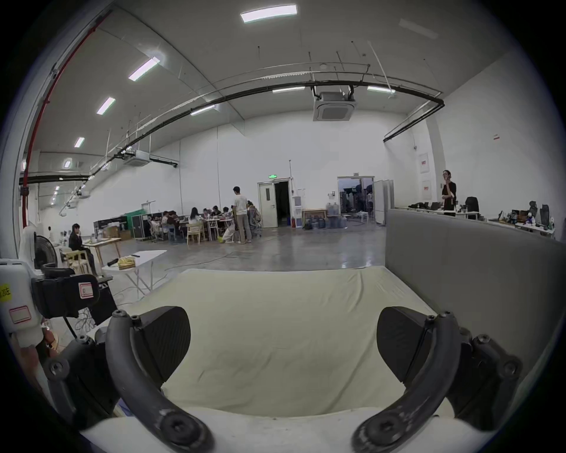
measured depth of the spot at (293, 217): 22.0 ft
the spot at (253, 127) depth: 21.4 ft
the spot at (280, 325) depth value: 2.5 ft
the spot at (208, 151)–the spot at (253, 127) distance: 7.8 ft
